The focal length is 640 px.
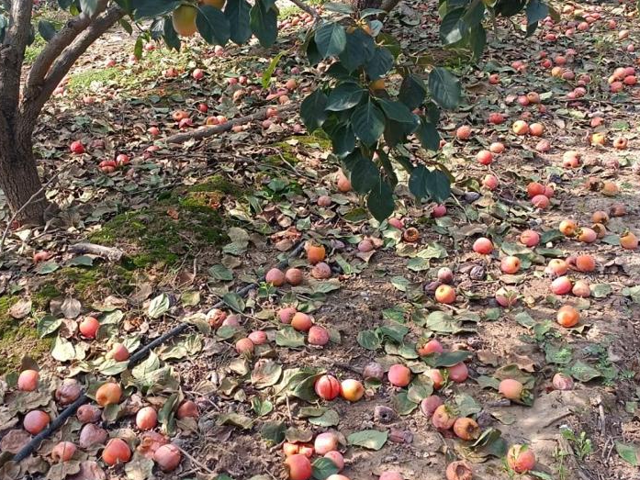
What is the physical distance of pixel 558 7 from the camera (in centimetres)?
659

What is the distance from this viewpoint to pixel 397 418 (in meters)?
2.28

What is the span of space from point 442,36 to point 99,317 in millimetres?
1664

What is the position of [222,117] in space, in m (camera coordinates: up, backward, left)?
(0.81, -4.21, 0.65)

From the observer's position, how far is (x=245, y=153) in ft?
12.3

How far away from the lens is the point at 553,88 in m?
4.86

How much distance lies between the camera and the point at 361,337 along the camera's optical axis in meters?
2.57

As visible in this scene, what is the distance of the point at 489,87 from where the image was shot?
4.87 metres

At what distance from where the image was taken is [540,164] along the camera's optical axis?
12.9 feet

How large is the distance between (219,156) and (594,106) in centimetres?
265

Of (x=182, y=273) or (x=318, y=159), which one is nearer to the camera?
(x=182, y=273)

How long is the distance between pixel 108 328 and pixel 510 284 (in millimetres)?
1739

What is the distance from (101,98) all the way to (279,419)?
331cm

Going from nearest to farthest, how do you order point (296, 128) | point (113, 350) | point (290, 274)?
1. point (113, 350)
2. point (290, 274)
3. point (296, 128)

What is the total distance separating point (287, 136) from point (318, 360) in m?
1.92

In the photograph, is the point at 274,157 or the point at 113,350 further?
the point at 274,157

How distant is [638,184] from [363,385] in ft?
7.28

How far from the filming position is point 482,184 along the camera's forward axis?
12.0ft

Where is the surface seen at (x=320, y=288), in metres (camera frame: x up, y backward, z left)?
(-0.21, -2.83, 0.00)

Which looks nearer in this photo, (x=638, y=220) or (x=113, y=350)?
(x=113, y=350)

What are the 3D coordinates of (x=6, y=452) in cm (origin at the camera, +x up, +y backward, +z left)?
(-68, -198, 100)

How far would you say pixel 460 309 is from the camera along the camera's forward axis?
2.79 metres

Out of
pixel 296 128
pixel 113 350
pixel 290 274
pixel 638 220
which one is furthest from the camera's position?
pixel 296 128
